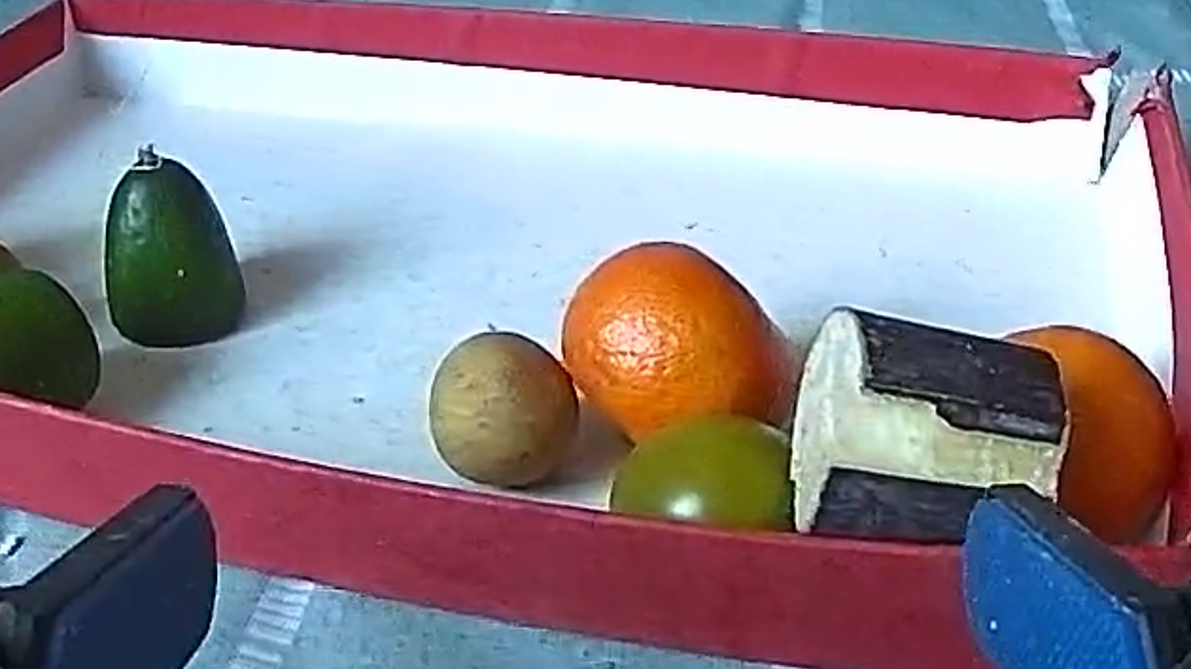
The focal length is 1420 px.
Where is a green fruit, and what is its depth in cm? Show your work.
Position in the image: (171, 269)
Opposite edges: (173, 161), (173, 346)
Apparent size = 346 - 161 = 185 px
Actual size ≈ 4.1 cm
Depth = focal length * actual size / apparent size = 1420 * 4.1 / 185 = 31.5 cm
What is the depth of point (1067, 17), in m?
0.482
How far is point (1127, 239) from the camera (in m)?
0.318
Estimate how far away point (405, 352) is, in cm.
30.4
